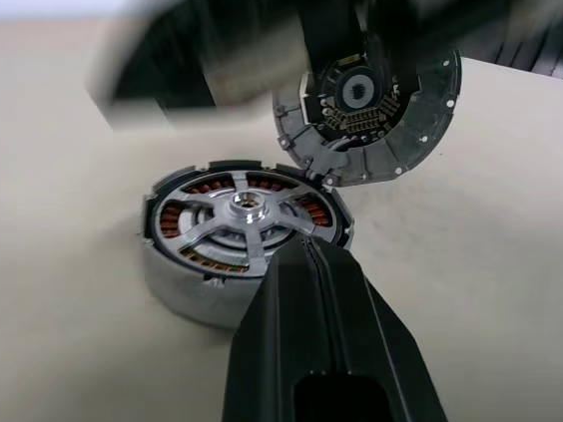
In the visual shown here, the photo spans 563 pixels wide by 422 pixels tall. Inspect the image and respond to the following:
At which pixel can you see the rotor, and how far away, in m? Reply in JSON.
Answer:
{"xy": [242, 205], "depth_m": 0.168}

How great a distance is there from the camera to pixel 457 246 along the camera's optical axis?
215 millimetres

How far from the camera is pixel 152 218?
0.515 feet

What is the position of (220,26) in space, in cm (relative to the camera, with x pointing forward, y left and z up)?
(9.8, 1.5, 4.6)

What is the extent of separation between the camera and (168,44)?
0.10m

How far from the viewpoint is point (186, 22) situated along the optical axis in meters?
0.10

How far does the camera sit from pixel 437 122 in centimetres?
16.1

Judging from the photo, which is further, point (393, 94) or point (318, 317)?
point (393, 94)

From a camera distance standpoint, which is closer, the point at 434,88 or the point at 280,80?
the point at 280,80

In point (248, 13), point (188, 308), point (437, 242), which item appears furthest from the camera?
point (437, 242)

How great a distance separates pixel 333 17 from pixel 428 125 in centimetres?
7.6

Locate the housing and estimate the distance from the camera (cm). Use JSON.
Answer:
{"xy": [178, 277], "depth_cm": 14.2}

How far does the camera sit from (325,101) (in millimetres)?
168

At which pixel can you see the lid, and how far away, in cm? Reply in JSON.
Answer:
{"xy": [412, 128], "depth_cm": 16.6}

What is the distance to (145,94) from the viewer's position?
0.360ft

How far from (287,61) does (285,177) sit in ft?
0.26

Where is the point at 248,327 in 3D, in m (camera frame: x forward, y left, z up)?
(0.068, 0.006, -0.020)

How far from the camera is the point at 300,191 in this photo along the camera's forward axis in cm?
17.6

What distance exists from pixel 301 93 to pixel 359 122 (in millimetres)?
27
